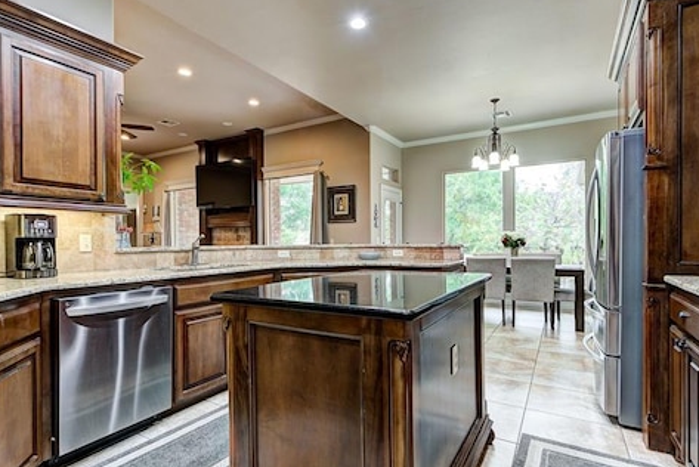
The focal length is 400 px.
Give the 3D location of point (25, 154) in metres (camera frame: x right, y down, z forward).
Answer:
(-1.72, -0.42, 2.07)

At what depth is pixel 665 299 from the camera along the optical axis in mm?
2085

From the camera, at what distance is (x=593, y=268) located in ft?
8.88

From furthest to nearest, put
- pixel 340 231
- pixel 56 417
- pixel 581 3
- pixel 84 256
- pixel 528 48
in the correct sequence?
1. pixel 340 231
2. pixel 528 48
3. pixel 581 3
4. pixel 84 256
5. pixel 56 417

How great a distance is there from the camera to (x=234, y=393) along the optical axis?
142 cm

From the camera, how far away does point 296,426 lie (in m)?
1.30

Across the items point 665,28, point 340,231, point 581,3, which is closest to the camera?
point 665,28

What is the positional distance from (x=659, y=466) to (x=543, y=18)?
10.5 ft

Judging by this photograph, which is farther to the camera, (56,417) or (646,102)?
(646,102)

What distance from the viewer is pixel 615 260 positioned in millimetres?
2303

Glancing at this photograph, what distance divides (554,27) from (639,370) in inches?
110

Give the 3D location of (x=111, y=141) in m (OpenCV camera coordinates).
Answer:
(-1.50, -0.57, 2.47)

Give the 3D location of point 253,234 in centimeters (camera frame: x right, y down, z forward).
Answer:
(-170, 3, 690)

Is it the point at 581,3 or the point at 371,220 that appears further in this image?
the point at 371,220

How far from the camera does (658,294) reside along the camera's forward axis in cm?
210

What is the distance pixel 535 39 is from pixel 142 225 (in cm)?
809

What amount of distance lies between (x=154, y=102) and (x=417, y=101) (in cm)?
358

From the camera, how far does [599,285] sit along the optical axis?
2518 mm

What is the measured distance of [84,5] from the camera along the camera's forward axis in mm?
2534

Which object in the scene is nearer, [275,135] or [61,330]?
[61,330]

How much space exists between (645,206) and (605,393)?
1132 millimetres

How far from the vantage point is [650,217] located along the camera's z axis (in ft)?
6.94

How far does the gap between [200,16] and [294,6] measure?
751mm
